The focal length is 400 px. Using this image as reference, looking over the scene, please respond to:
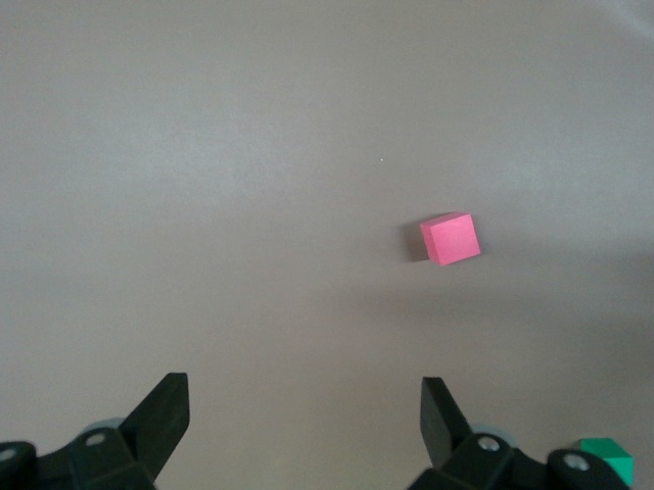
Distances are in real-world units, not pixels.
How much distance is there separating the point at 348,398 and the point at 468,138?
0.45 meters

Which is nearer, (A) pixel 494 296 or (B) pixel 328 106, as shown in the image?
(B) pixel 328 106

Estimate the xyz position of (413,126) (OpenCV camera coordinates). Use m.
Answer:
(0.124, -0.185, 0.591)

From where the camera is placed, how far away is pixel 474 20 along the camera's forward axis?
57.2cm

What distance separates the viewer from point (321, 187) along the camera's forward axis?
23.74 inches

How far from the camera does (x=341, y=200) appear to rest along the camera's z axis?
60.6cm

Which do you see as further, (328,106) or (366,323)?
(366,323)

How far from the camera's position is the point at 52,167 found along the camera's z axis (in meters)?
0.60

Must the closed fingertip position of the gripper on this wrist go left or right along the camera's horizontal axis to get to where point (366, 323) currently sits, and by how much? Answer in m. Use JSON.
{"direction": "right", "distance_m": 0.068}

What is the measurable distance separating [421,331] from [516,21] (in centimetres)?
48.4

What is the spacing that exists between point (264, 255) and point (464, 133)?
0.36 meters

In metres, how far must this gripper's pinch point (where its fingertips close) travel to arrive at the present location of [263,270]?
0.47

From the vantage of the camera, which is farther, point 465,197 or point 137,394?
point 137,394

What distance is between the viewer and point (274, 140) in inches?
23.36

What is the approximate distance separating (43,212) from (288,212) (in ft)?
1.24

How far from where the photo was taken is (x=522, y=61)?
1.901 ft

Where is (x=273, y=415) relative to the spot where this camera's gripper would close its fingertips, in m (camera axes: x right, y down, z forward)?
(-0.084, 0.214, 0.489)

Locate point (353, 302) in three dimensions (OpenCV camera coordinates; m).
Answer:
(0.036, 0.084, 0.628)

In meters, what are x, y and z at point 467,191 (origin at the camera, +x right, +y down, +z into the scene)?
(0.210, -0.089, 0.605)

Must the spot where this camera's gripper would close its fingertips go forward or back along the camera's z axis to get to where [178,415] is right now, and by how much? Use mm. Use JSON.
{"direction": "back", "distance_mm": 22}

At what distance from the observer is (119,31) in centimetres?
57.1

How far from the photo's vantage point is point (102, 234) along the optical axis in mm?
610

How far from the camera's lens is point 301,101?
0.59m

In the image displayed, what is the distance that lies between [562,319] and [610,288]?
0.292ft

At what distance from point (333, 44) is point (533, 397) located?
0.64 meters
